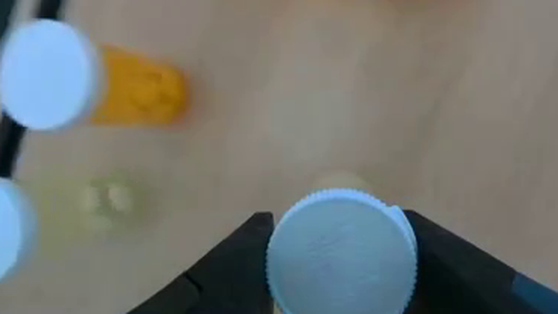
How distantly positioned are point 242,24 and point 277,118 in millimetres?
34

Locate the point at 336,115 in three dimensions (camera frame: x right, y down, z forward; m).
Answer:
(0.019, -0.014, 0.162)

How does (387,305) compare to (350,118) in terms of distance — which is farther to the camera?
(350,118)

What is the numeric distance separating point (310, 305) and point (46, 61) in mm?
81

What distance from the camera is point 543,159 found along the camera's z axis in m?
0.149

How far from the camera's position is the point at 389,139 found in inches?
6.25

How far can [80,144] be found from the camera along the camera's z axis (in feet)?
0.596

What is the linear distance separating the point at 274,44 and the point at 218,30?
0.067 feet

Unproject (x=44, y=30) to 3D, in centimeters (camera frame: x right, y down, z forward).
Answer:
(-5.3, -2.9, 11.1)

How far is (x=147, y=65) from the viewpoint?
0.482 feet

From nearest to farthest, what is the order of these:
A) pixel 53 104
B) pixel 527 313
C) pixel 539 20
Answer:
1. pixel 527 313
2. pixel 53 104
3. pixel 539 20

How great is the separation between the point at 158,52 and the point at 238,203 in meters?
0.061

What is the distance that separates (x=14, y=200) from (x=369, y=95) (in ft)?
0.349

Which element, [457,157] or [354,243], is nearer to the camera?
[354,243]

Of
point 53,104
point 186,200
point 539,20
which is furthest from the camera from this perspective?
point 186,200

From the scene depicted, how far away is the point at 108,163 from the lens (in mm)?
181

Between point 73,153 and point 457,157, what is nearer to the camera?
point 457,157

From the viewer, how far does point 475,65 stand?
0.152 metres

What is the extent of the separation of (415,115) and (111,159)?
109 mm

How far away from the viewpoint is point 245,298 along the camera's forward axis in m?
0.072

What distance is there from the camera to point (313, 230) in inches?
3.25

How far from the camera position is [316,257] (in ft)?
0.270

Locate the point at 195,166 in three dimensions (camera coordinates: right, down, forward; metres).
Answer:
(-0.029, 0.003, 0.173)
